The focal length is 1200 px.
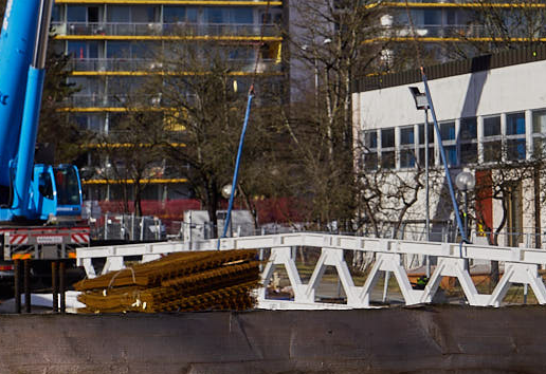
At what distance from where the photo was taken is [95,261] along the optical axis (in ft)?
85.1

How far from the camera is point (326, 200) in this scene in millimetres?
35390

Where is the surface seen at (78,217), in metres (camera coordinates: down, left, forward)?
(0.64, 4.14, 25.90)

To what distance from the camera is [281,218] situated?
50791 mm

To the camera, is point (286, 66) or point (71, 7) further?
point (71, 7)

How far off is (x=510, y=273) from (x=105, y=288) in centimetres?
488

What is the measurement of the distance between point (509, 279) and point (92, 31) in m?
62.6

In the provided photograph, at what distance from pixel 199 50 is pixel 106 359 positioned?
169ft

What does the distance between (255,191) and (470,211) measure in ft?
58.0

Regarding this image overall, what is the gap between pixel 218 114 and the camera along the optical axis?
47.6 metres

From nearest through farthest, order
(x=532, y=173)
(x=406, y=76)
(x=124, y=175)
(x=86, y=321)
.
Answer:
(x=86, y=321)
(x=532, y=173)
(x=406, y=76)
(x=124, y=175)

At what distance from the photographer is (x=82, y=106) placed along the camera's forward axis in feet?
239

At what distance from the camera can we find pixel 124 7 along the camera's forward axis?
248ft

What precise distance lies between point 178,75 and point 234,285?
36778 millimetres

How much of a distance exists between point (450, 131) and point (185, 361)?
3129 centimetres

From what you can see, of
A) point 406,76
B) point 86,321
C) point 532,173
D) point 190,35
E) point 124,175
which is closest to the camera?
point 86,321

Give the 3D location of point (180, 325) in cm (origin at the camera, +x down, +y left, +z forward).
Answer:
(35, 23, 302)

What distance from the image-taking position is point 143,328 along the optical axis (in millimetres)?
3019

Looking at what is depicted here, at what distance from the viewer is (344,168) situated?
3650cm

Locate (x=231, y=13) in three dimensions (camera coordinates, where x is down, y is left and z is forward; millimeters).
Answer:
(-10983, 2634, 75751)

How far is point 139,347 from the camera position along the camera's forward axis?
3009mm

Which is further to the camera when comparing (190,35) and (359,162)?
(190,35)

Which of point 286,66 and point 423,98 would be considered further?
point 286,66
